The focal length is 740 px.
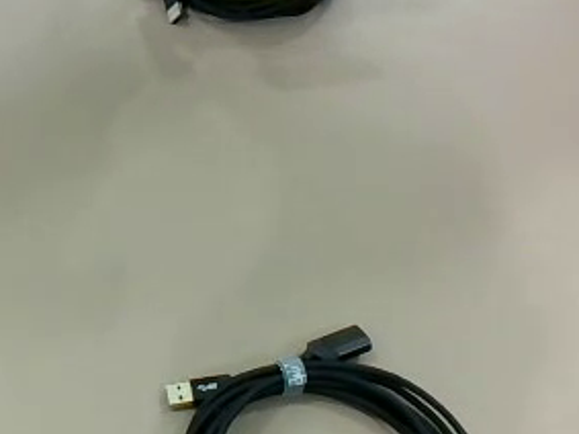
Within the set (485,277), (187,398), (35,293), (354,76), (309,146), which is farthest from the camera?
(354,76)

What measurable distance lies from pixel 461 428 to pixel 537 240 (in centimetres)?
14.5

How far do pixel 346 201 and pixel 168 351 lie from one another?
14.3cm

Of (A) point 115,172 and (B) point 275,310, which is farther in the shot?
(A) point 115,172

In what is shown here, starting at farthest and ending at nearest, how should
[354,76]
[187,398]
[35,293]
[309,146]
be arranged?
[354,76], [309,146], [35,293], [187,398]

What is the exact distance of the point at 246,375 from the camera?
35.8 centimetres

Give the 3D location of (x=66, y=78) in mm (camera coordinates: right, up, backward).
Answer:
(-145, 95, -474)

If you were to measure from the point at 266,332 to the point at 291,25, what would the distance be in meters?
0.24

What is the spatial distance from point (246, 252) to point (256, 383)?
8.7 centimetres

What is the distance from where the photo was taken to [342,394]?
371mm

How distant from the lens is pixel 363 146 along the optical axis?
18.64 inches

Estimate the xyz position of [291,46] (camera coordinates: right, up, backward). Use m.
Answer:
(0.004, 0.120, -0.516)

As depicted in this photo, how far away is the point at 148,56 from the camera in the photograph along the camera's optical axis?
0.49 meters

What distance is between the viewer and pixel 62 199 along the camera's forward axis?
0.42 metres

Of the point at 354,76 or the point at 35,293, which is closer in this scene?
the point at 35,293

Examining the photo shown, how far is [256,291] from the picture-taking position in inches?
15.95

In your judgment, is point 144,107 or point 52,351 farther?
point 144,107

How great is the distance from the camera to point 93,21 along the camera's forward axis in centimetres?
50.8

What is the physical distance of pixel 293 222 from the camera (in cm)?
43.4

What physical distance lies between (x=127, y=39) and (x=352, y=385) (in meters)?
0.28

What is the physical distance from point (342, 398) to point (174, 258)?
0.395ft

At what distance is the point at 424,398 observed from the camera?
369mm

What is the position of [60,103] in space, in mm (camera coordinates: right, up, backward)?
(-146, 76, -461)
